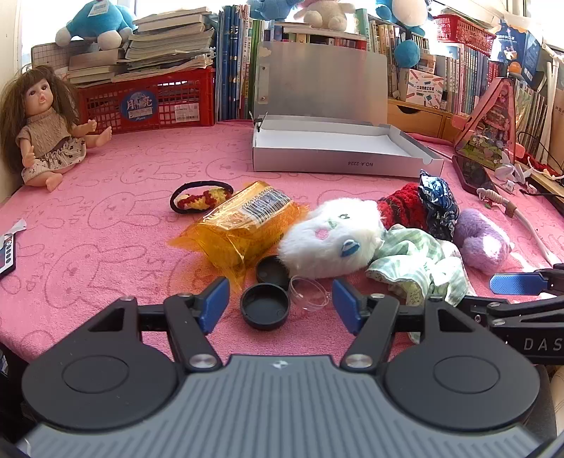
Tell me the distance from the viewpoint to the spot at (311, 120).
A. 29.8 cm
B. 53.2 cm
B
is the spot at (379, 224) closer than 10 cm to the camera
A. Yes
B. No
B
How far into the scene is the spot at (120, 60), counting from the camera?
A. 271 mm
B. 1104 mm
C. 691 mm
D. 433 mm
D
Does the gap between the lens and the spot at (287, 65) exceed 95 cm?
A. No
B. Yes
A
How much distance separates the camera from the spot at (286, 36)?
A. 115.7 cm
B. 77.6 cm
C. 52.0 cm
C
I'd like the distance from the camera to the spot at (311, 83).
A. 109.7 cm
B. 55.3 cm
B
